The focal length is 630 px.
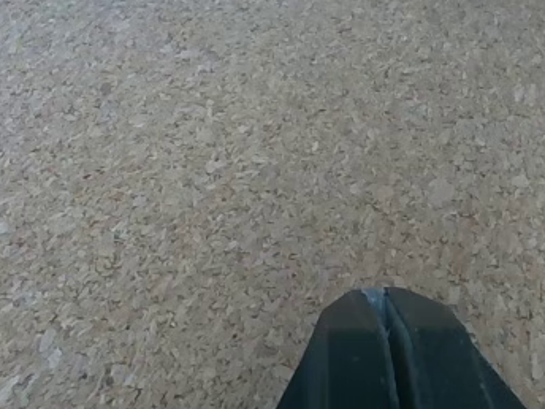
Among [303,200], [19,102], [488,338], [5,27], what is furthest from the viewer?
[5,27]

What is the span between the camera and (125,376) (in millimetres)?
102

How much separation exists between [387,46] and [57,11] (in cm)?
9.0

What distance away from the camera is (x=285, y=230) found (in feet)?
0.39

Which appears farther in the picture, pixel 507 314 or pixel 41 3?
pixel 41 3

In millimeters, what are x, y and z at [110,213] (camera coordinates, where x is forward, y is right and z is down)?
(126, -32, 2)

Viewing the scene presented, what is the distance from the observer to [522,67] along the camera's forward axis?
14.3 centimetres

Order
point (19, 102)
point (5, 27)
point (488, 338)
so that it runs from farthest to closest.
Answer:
point (5, 27) → point (19, 102) → point (488, 338)

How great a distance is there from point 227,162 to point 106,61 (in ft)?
0.16

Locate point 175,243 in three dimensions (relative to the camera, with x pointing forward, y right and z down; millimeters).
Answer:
(119, -18, 7)

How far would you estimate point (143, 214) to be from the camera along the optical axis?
125 millimetres

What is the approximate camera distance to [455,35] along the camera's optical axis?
153 millimetres

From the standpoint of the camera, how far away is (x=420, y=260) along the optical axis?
111mm

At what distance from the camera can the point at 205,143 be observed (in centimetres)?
13.7

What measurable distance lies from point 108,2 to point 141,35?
20 millimetres

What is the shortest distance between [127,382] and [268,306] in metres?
0.03

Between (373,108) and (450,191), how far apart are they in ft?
0.09

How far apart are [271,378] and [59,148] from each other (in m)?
0.07

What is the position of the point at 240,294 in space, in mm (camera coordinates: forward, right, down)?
(110, -6, 16)

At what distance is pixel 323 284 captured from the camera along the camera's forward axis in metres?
0.11

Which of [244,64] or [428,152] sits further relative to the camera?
[244,64]

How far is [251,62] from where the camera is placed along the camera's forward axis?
0.504 ft

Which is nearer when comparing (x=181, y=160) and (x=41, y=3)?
(x=181, y=160)
